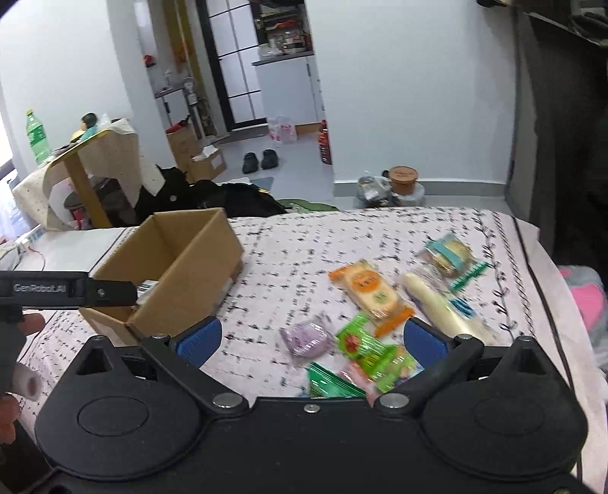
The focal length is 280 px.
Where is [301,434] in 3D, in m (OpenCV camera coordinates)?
(-0.002, 0.036, 0.047)

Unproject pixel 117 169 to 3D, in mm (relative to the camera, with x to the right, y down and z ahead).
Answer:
(-944, -392, 1108)

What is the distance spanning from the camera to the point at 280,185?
1.69m

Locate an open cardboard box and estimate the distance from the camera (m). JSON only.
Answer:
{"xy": [190, 266], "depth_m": 0.300}

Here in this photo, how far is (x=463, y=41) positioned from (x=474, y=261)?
3.733 feet

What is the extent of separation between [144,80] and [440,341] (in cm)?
202.8

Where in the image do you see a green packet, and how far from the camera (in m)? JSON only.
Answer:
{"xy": [357, 338], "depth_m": 0.254}

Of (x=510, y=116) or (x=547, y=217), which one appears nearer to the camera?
(x=547, y=217)

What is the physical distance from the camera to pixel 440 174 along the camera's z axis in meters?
1.28

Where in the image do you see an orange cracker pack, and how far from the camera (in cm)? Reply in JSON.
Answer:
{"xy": [371, 293], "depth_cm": 29.0}

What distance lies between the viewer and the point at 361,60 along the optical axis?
102.5cm

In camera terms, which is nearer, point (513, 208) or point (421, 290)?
point (421, 290)

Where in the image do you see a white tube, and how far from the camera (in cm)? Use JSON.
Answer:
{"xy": [437, 308], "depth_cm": 24.8}

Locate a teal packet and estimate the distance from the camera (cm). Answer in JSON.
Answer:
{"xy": [448, 253], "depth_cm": 31.0}

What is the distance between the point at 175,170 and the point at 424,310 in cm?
157.2

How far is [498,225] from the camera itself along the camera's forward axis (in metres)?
0.35

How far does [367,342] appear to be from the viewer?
24.7 centimetres

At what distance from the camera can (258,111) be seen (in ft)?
9.56

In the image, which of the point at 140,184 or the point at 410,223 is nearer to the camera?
the point at 410,223

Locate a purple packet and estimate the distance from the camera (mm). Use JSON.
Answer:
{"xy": [308, 338], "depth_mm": 269}

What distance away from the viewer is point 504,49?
2.568ft

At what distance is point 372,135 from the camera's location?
4.096ft

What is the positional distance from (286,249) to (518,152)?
1.25 m
